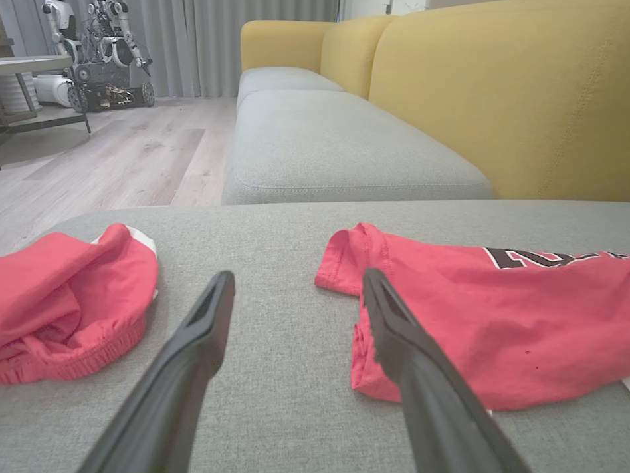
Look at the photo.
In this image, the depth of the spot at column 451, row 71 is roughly 91 cm.
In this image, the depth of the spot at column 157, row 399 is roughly 6 cm.
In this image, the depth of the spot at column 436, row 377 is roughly 7 cm.
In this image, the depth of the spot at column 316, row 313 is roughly 26 cm.
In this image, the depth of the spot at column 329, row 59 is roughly 229 cm.
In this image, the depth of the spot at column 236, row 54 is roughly 333 cm.
